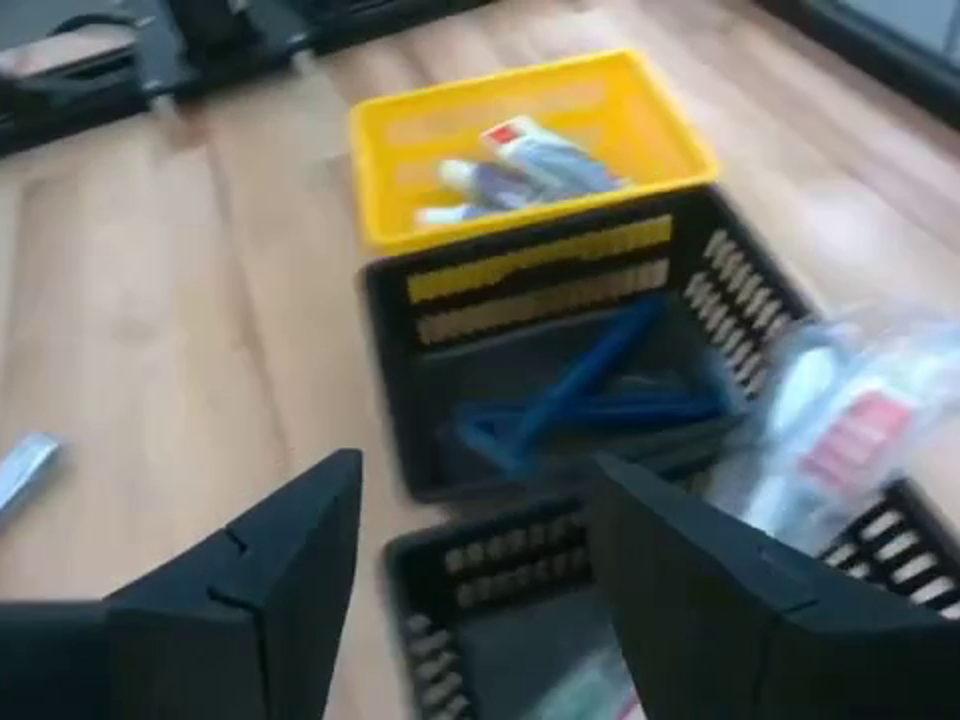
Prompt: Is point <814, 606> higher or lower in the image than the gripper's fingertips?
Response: lower

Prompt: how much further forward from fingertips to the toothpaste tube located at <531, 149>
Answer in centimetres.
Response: 25.7 centimetres

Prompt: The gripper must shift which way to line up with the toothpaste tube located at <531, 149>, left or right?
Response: right

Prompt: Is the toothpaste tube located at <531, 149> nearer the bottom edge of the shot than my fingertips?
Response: no

